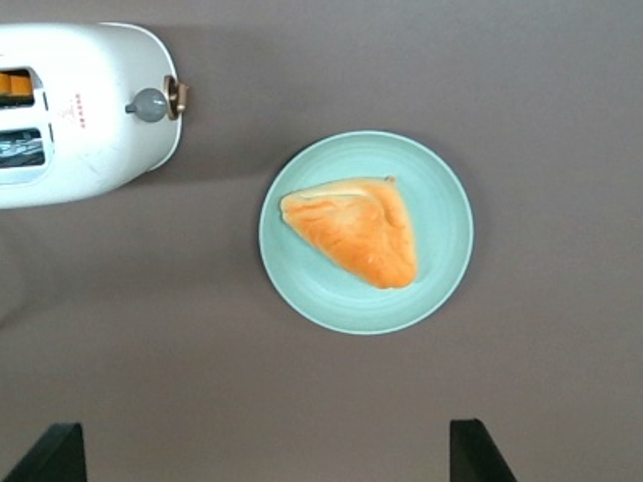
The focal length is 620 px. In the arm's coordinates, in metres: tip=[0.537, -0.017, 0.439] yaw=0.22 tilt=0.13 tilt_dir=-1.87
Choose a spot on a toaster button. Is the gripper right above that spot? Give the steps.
Toaster button: pixel (148, 106)
Going straight down, the gripper lands at: (333, 149)
Offset right in the image ≈ -0.126 m
Offset up in the image ≈ 0.054 m
Image right, in the arm's axes = (cos(yaw), sin(yaw)) = (cos(0.22), sin(0.22)) = (0.976, 0.218)
Image up, in the arm's axes = (-sin(yaw), cos(yaw)) = (-0.218, 0.976)
Move = offset right × image right + offset up × image up = -0.126 × (0.976, 0.218) + 0.054 × (-0.218, 0.976) = (-0.135, 0.025) m
Goal = tip + move = (0.537, -0.017) + (-0.135, 0.025) = (0.402, 0.008) m
Length of the move = √((-0.135)² + 0.025²) = 0.137 m
Lined up (within 0.02 m)? 0.137 ≥ 0.02, so no
